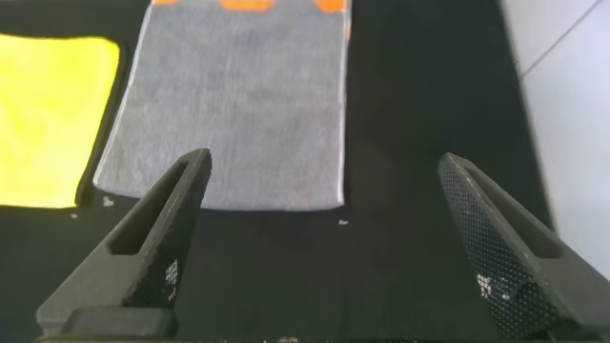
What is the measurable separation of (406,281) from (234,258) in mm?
204

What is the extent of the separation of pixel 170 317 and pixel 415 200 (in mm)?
362

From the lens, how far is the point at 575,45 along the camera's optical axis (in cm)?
32.7

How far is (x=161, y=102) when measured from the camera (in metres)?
0.441

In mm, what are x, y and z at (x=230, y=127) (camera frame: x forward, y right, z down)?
(426, -100, -66)

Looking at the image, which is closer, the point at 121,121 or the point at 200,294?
the point at 200,294

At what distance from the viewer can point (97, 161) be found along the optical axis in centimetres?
42.9

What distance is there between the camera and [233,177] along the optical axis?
40.5 centimetres

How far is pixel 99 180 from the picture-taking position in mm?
421

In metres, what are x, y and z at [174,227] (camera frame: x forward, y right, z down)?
(0.089, -0.037, 0.015)

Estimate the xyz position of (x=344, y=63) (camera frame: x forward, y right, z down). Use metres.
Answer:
(0.451, 0.061, -0.163)

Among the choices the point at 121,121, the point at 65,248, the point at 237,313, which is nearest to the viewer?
the point at 237,313

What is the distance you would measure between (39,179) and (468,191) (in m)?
0.525

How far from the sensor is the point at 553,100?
0.362 meters

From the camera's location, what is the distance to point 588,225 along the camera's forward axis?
0.317m

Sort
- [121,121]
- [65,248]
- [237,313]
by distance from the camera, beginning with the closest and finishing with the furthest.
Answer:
[237,313]
[65,248]
[121,121]

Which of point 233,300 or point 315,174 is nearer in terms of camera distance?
point 233,300

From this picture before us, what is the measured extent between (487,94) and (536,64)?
0.062 meters

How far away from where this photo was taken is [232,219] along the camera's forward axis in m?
0.393

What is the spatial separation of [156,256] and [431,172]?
375 mm

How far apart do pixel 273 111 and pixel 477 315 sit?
1.140ft

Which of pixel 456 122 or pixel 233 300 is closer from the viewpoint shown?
pixel 233 300

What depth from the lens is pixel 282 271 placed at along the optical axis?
0.367 meters
